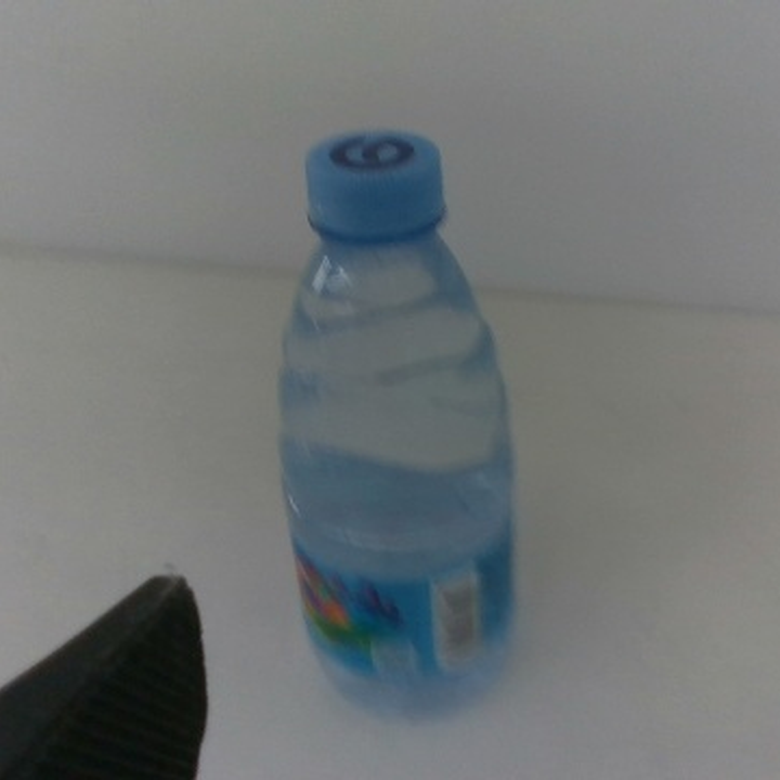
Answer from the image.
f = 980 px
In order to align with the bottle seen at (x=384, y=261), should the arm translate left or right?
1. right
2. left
2
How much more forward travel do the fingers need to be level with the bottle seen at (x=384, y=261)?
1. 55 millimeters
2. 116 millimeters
2
